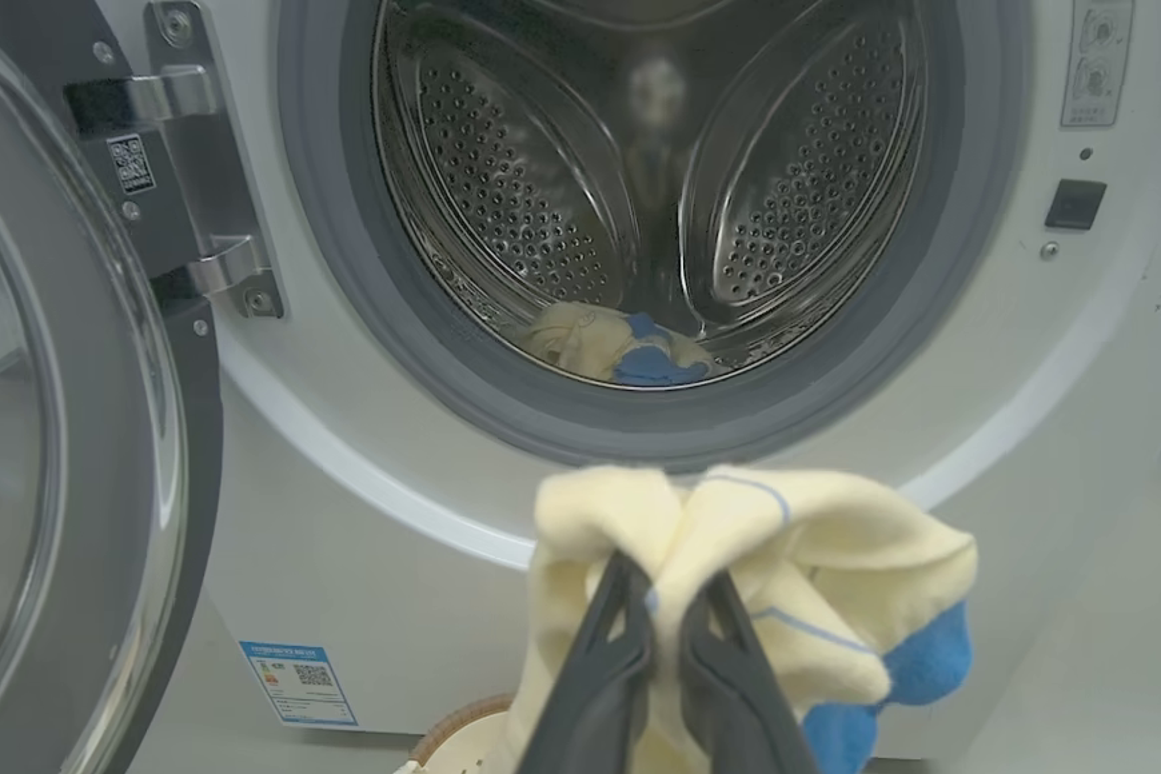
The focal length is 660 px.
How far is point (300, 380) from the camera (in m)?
0.366
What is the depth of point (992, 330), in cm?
34.5
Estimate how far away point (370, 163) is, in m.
0.321
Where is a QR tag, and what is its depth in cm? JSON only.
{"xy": [127, 151], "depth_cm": 24.6}
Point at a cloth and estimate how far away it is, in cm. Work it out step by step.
Location: (607, 344)
Opposite edges: (529, 330), (714, 363)
Span in the image = √((714 − 529)² + (363 − 330)²) = 188 px
Real span ≈ 11.4 cm
Depth = focal length × real span / span in the image = 660 × 11.4 / 188 = 40.0 cm
